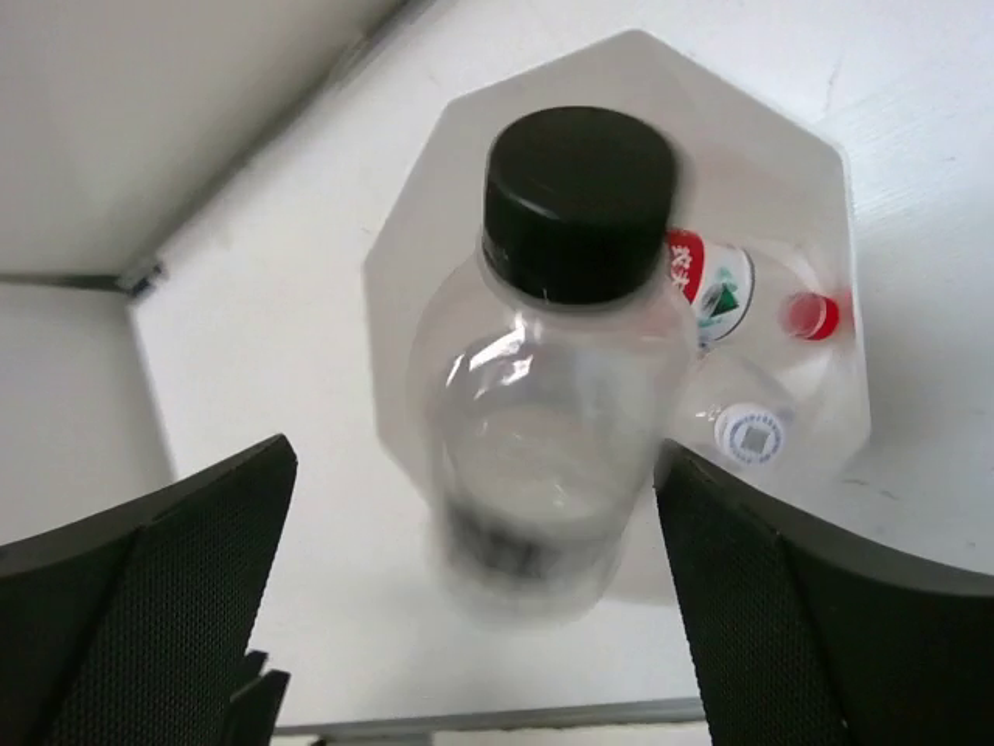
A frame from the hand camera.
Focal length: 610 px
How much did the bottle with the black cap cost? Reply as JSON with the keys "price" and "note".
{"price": null, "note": "The photo doesn't show what the bottle cost, so I can't tell."}
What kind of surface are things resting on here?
A plain white surface
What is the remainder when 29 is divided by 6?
The remainder is 5
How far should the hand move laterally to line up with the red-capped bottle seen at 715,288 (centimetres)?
13.1 centimeters to the right.
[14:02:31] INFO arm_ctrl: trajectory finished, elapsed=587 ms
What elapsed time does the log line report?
587 ms
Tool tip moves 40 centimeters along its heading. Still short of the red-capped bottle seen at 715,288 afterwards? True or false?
False.
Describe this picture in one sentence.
A clear bottle with a black cap is in front of a pale, angular container holding other plastic bottles, with dark gripper fingers at the lower edges.
